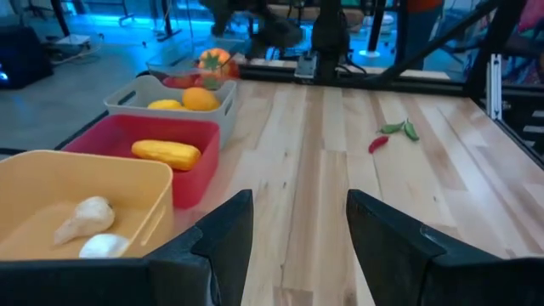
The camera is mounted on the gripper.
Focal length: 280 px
Q1. Sweeping your eyes across from the right edge, would the red bin at (108, 139) be seen before or after the midpoint?
A1. after

Q2. After rotating the image 180 degrees, does the small red plastic chilli at (382, 139) appear to the left of the yellow corn at (178, 154)?
A2. yes

Q3. Which direction in the picture, right or left, would the small red plastic chilli at (382, 139) travel if it were pushed directly toward the gripper?
A3. left

